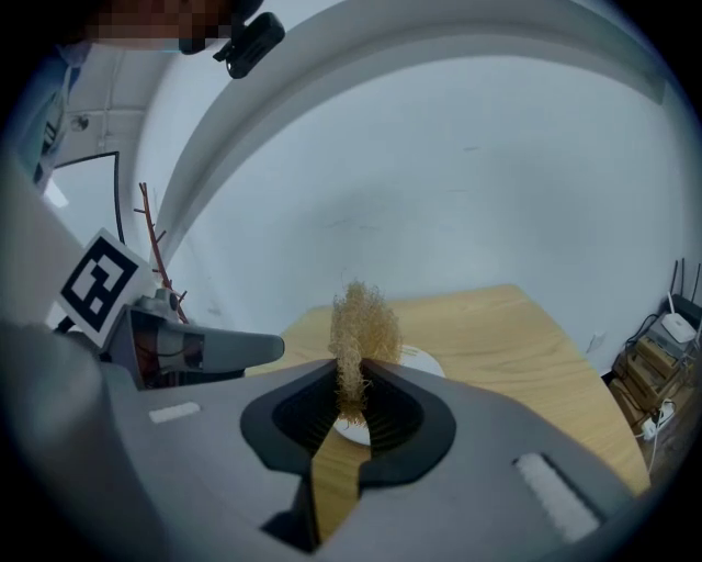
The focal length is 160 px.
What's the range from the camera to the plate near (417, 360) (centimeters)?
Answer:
It's roughly 22.5 centimeters from the lens.
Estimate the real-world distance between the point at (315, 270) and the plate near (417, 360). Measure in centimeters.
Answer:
They're about 38.0 centimeters apart.
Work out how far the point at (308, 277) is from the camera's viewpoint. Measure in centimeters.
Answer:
52.2 centimeters from the camera.
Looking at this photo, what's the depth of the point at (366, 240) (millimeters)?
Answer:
416 millimeters or so.
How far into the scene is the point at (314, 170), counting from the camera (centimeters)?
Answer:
Its depth is about 39.5 centimeters.
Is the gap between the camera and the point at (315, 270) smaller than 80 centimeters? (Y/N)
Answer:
Y
